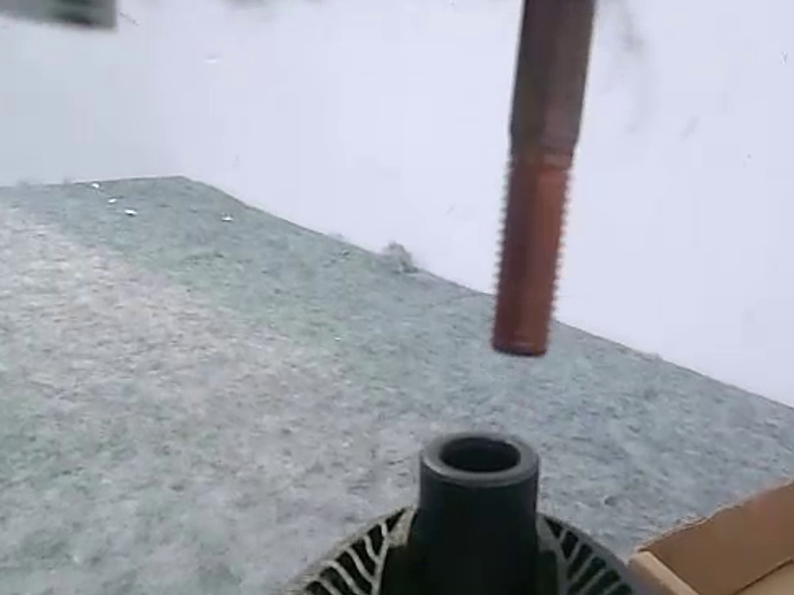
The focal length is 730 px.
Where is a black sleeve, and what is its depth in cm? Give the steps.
Pixel: (477, 545)
Endpoints: (418, 555), (539, 555)
Size in pixels = 539 - 418 = 121 px
Actual size ≈ 1.9 cm
Depth = focal length × actual size / size in pixels = 730 × 1.9 / 121 = 11.5 cm
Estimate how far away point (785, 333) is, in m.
0.36
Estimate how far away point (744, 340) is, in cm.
37.3
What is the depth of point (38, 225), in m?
0.46
